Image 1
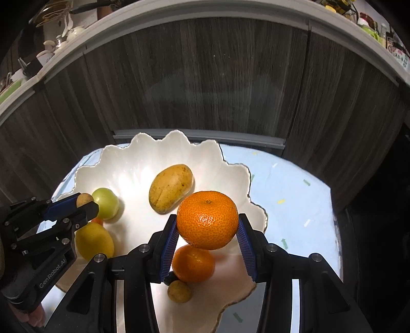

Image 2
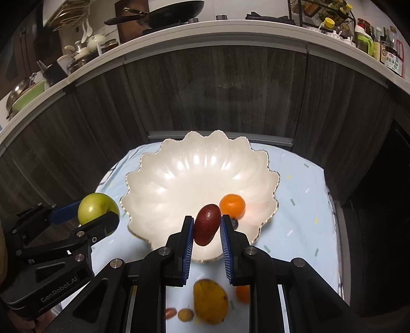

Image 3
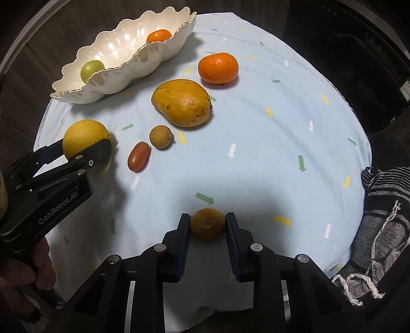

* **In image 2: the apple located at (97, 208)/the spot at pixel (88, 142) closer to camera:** The apple located at (97, 208).
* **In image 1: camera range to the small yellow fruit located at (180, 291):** 127 mm.
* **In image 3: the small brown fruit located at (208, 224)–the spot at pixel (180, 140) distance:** 87 mm.
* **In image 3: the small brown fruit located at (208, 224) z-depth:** 102 mm.
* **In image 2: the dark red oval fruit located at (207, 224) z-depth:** 111 mm.
